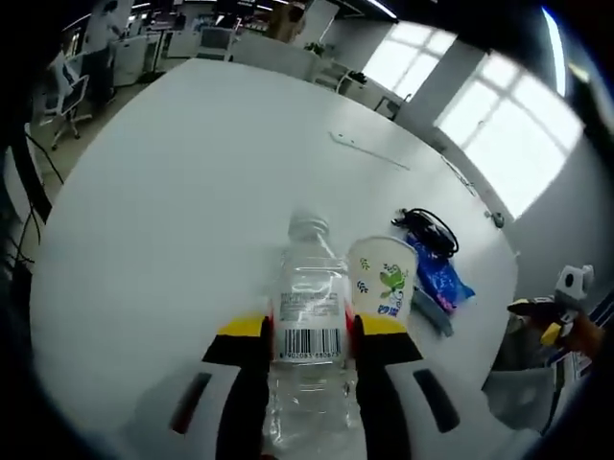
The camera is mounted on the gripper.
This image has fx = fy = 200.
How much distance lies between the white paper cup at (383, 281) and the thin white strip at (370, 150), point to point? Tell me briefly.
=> Approximately 407 millimeters.
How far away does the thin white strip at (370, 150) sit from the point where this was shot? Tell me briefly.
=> The thin white strip at (370, 150) sits about 464 millimeters away.
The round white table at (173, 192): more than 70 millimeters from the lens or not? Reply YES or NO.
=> YES
